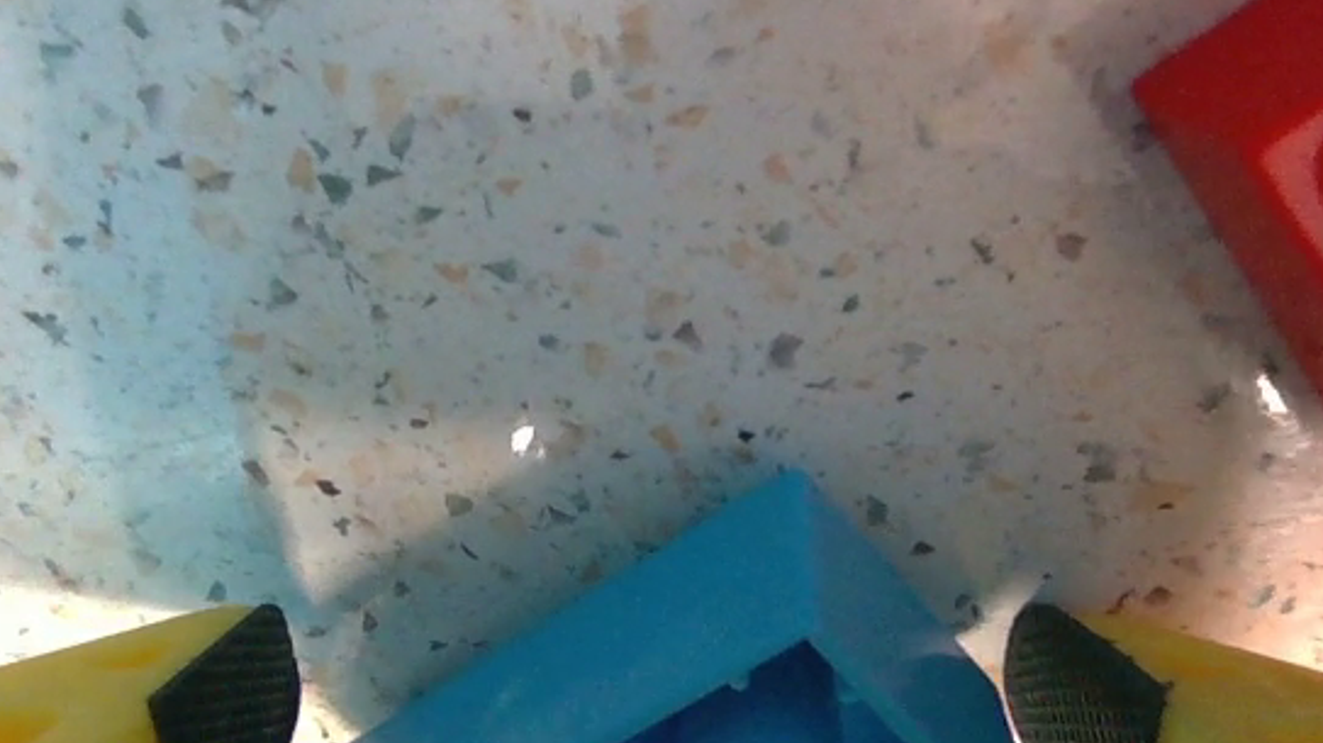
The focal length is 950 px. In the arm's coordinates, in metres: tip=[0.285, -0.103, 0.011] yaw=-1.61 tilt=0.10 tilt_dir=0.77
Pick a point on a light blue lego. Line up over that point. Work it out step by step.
Light blue lego: pixel (749, 719)
Spot straight below the gripper: (655, 658)
Gap right in the image ≈ 0.009 m
Gap up in the image ≈ 0.010 m, after correcting for the viewing angle (in raw pixels, the point is below the landing spot)
Image right, in the arm's axes = (cos(yaw), sin(yaw)) = (cos(-1.61), sin(-1.61)) = (-0.039, -0.999)
Image up, in the arm's axes = (-sin(yaw), cos(yaw)) = (0.999, -0.039)
Move = gap right × image right + gap up × image up = 0.009 × (-0.039, -0.999) + 0.010 × (0.999, -0.039) = (0.010, -0.009) m
Goal = tip + move = (0.285, -0.103) + (0.010, -0.009) = (0.295, -0.112) m
Length of the move = √(0.010² + (-0.009)²) = 0.013 m
Already lined up (within 0.02 m)? 0.013 < 0.02, so yes
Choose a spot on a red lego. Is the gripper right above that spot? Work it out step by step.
Red lego: pixel (1290, 110)
Spot straight below the gripper: (655, 658)
Gap right in the image ≈ 0.038 m
Gap up in the image ≈ 0.058 m
Image right, in the arm's axes = (cos(yaw), sin(yaw)) = (cos(-1.61), sin(-1.61)) = (-0.039, -0.999)
Image up, in the arm's axes = (-sin(yaw), cos(yaw)) = (0.999, -0.039)
Move = gap right × image right + gap up × image up = 0.038 × (-0.039, -0.999) + 0.058 × (0.999, -0.039) = (0.056, -0.040) m
Goal = tip + move = (0.285, -0.103) + (0.056, -0.040) = (0.341, -0.143) m
Length of the move = √(0.056² + (-0.040)²) = 0.069 m
Lined up (within 0.02 m)? 0.069 ≥ 0.02, so no
